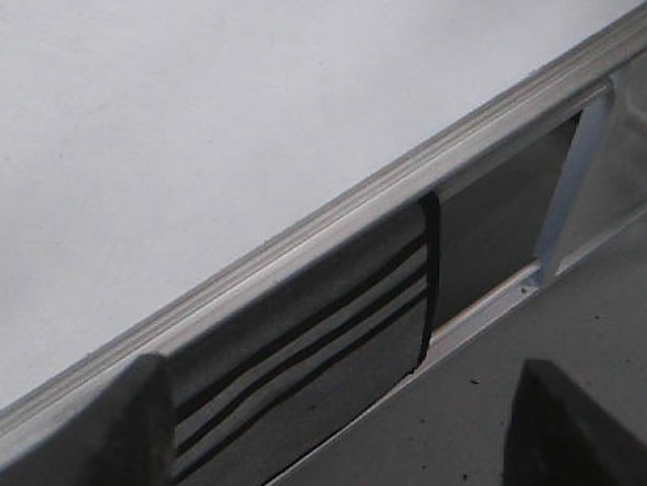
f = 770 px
(1) Compare point <592, 294> with point <641, 24>: which one is closer to the camera?
Solution: Point <641, 24> is nearer.
(2) Figure out the depth difference between point <488, 405> and the closer point <303, 129>
Solution: By about 83.1 cm.
(3) which of point <488, 439> and point <30, 82> does the camera see from farther away
Solution: I'd go with point <488, 439>.
(4) What distance is point <474, 397> from the camera at?
Solution: Around 113.0 cm.
(5) Estimate the distance that separates point <303, 129> and point <488, 439>.
Solution: Around 90.1 cm, point to point.
